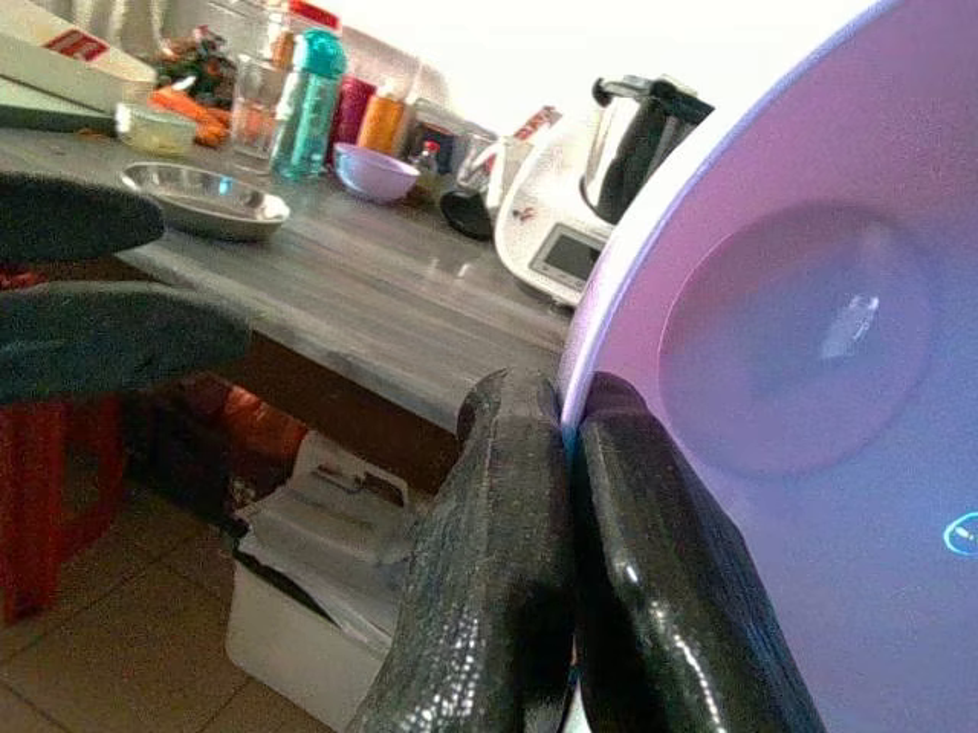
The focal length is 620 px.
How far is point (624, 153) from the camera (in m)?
0.771
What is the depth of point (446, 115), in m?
1.067
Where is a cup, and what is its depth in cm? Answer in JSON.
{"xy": [260, 83], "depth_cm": 80.3}
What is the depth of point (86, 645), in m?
0.915
